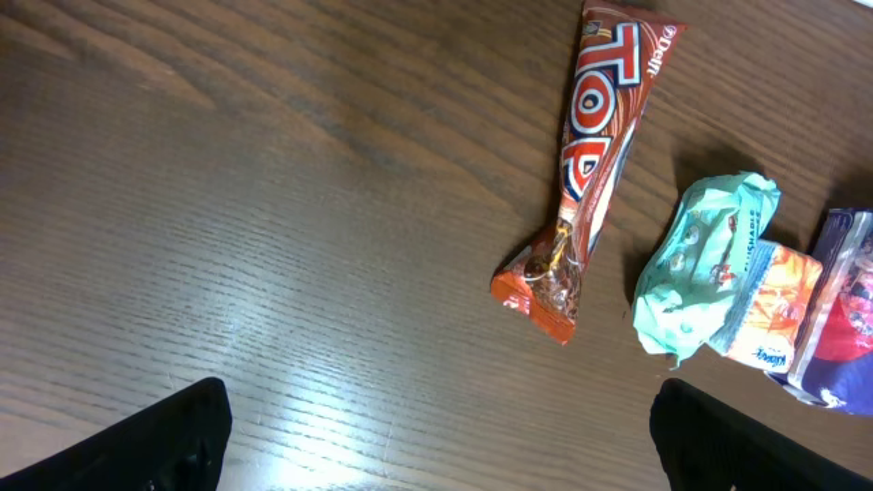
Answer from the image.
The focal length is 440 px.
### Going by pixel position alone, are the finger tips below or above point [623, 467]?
above

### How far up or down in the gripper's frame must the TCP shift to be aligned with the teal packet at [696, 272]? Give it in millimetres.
down: 47 millimetres

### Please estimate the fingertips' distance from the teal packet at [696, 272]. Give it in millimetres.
about 204 millimetres

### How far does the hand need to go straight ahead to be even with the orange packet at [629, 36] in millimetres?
about 168 millimetres

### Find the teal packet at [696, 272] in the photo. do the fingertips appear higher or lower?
lower

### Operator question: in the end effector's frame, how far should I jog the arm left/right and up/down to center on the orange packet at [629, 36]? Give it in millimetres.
right: 93 millimetres / up: 70 millimetres

